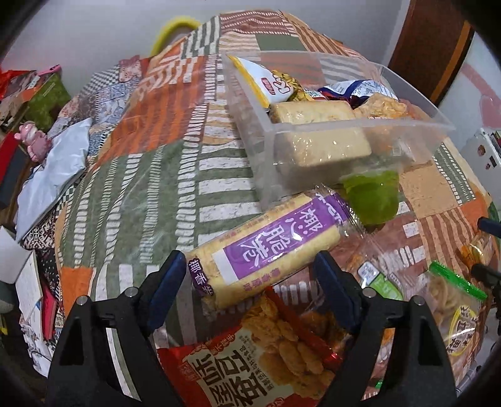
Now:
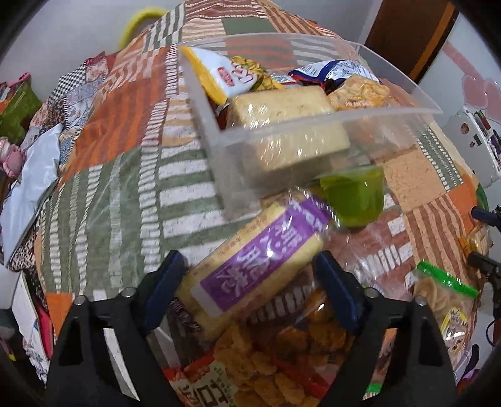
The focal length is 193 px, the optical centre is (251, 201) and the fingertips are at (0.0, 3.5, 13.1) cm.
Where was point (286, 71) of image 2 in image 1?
[315, 88]
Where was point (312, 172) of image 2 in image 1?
[337, 176]
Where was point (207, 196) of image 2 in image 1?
[244, 189]
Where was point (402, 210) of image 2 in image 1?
[416, 216]
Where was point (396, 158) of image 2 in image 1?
[413, 171]
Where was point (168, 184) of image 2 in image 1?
[207, 175]
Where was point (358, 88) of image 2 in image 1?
[379, 105]
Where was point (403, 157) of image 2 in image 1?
[419, 170]
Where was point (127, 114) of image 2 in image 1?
[167, 112]
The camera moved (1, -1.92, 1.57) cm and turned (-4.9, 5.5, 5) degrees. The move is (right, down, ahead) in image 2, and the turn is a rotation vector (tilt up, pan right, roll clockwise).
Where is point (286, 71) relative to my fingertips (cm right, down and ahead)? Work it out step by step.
Match in image 1: (315, 88)
Lens distortion: too large to triangulate
Depth ≈ 22.4 cm
Right of the camera ≈ 4.9 cm
Down from the camera ≈ -18.4 cm
Offset = (right, down, depth) - fingertips = (4.9, -18.4, 22.4) - (0.0, 3.5, 13.1) = (4.9, -21.9, 9.3) cm
Between the fingers? no
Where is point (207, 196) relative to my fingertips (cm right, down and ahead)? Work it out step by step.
Match in image 1: (244, 189)
Lens distortion: small
Corrected for the turn = (244, 189) rotated by (4.9, -5.5, -5) degrees = (223, 174)
Disparity in y = 174 - 196 = -22 px
Pixels from centre = 174 - 201 = -27 px
Depth = (focal length × move down - pixels from centre × move ahead) / disparity = (193 × (-1.92) - (-27) × 1.57) / (-22) = (-370.56 - (-42.39)) / (-22) = -328.17 / (-22) = 14.9 cm
Right of the camera = (x - centre x) × depth / focal length = (207 - 251) × 14.9 / 193 = -3.4 cm
Down from the camera = (y - centre y) × depth / focal length = (196 - 201) × 14.9 / 193 = -0.4 cm
Offset = (right, down, depth) - fingertips = (-3.4, -0.4, 14.9) - (0.0, 3.5, 13.1) = (-3.4, -3.9, 1.8) cm
Between the fingers? no
